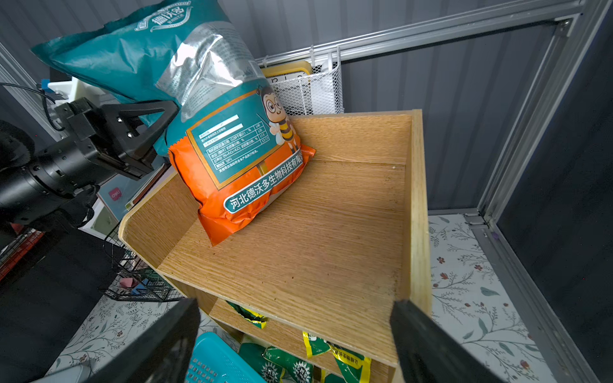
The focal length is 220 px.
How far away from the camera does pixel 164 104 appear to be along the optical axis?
0.795 ft

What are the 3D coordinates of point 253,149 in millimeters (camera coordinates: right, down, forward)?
(-64, -47, 255)

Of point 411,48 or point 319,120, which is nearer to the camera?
point 319,120

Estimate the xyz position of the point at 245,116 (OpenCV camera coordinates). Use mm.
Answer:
(-72, -82, 248)

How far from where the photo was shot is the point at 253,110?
9.96 inches

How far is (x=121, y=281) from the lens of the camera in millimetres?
639

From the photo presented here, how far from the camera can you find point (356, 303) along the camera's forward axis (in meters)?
0.212

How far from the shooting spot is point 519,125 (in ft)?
1.575

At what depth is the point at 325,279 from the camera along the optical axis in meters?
0.235

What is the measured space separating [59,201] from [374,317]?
1.136ft

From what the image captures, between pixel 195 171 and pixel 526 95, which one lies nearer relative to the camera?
pixel 195 171

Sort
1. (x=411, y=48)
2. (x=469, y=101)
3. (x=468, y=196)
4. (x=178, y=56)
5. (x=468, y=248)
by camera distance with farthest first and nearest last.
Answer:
(x=468, y=196), (x=468, y=248), (x=469, y=101), (x=411, y=48), (x=178, y=56)

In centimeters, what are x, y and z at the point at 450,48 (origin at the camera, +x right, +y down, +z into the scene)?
(27.6, -25.8, 42.1)

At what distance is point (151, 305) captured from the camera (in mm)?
605

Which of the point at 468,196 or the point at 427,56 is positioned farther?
the point at 468,196

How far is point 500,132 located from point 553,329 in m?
0.387

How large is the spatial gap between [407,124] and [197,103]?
0.270m

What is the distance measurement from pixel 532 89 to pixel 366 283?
20.69 inches

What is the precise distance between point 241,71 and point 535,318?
0.689 m

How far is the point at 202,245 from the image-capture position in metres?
0.301

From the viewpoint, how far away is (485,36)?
0.405 meters

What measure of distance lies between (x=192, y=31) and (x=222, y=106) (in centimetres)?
8.0

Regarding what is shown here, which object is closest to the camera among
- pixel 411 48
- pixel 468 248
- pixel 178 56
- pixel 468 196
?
pixel 178 56
